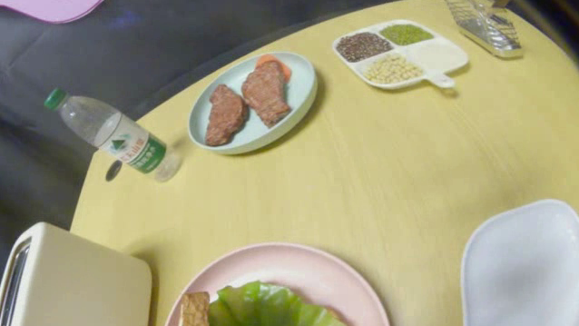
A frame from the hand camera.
- Judge whether the pink plate at 334,276 lies more than 15 centimetres away from the camera.
- yes
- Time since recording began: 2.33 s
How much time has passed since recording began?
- 2.33 seconds have passed since recording began.
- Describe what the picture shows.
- Several dishes of food, a bottle and a toaster are laid out on a light wooden table with a rounded edge.
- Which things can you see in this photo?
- There is a plastic bottle with a green cap, a cream toaster, a pale blue plate of meat, a pink plate with lettuce, a divided white dish of beans and grains, an empty white dish and a shiny metallic item.
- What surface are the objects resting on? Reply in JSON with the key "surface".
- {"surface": "light wooden table"}
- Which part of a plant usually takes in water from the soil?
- The roots usually take in water from the soil.
